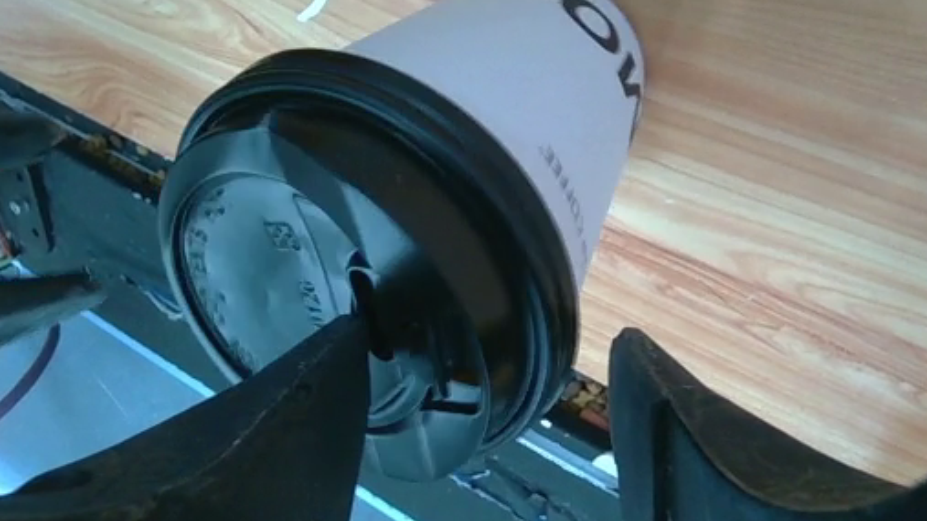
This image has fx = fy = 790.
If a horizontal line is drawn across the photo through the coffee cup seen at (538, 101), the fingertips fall below it.
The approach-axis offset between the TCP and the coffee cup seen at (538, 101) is 3.8 cm.
